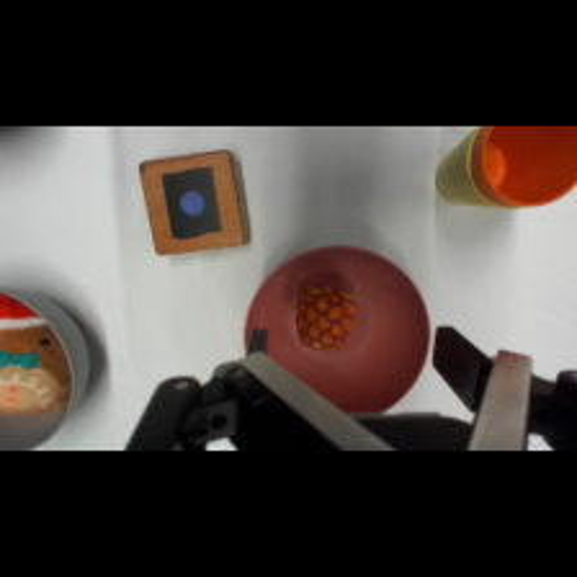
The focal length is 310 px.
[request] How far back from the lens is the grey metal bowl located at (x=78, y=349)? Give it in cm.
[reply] about 31.7 cm
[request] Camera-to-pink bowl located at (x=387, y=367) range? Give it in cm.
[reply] about 33.1 cm
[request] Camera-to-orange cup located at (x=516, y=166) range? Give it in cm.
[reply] about 28.9 cm
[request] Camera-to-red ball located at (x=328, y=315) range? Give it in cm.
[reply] about 33.6 cm
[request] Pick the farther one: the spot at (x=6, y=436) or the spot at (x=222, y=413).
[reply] the spot at (x=6, y=436)
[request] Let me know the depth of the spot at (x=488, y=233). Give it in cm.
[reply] about 33.8 cm
